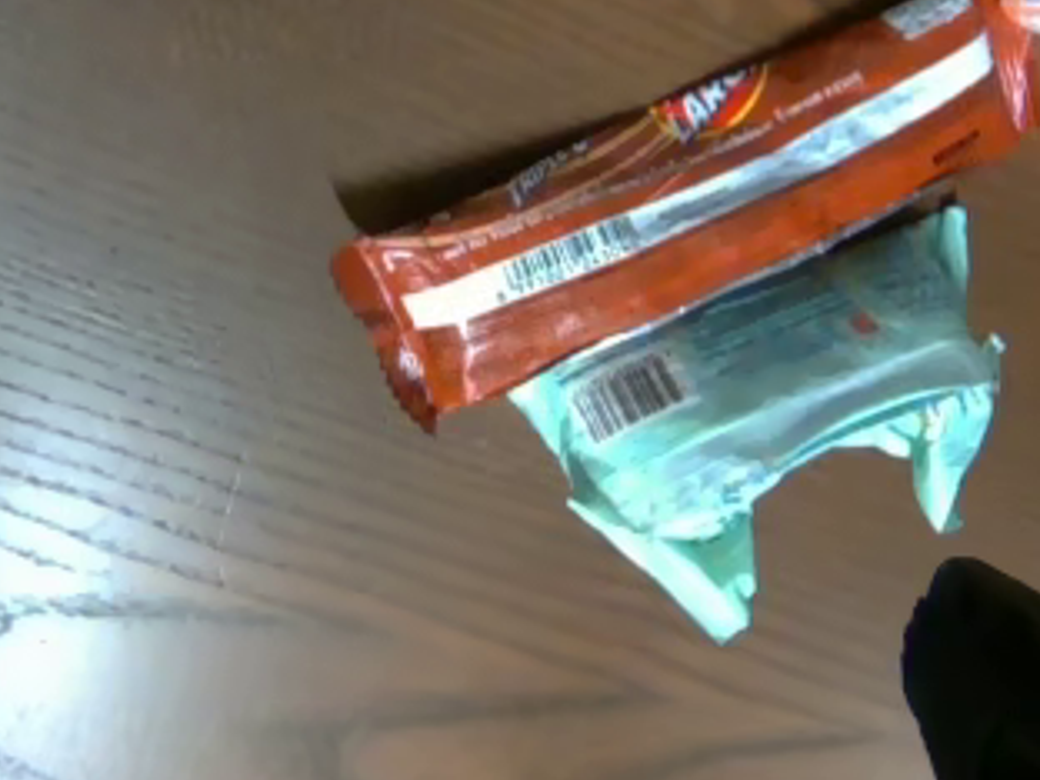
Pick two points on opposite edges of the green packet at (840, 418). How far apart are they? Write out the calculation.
True size ~ 10.3 cm
Opposite edges: (593, 524), (1001, 351)
Apparent size = sqrt((1001 - 593)**2 + (524 - 351)**2) = 443 px
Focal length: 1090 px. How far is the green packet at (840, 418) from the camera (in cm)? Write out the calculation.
Distance = focal length * true size / apparent size = 1090 * 10.3 / 443 = 25.3 cm
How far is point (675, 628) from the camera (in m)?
0.311
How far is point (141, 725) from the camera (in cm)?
28.2
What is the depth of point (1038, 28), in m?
0.250
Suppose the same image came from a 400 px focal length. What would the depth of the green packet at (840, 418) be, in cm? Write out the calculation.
Distance = focal length * true size / apparent size = 400 * 10.3 / 443 = 9.3 cm
